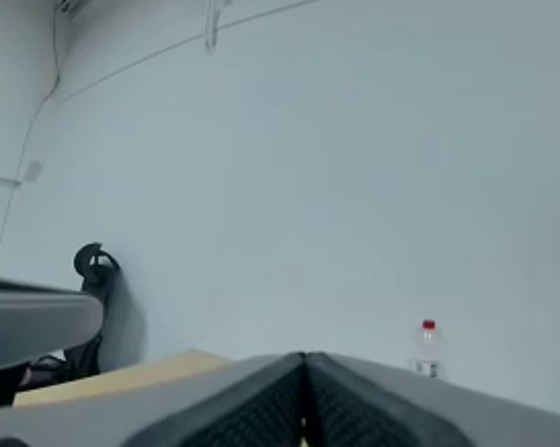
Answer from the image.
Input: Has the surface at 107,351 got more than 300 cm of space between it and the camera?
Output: nope
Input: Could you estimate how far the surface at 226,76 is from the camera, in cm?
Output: 122.2 cm.
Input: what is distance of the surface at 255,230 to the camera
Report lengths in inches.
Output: 42.0 in.
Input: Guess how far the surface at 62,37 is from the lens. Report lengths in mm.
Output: Its depth is about 2103 mm.
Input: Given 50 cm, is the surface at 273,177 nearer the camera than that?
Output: nope
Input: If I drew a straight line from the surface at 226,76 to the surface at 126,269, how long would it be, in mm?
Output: About 983 mm, straight-line.
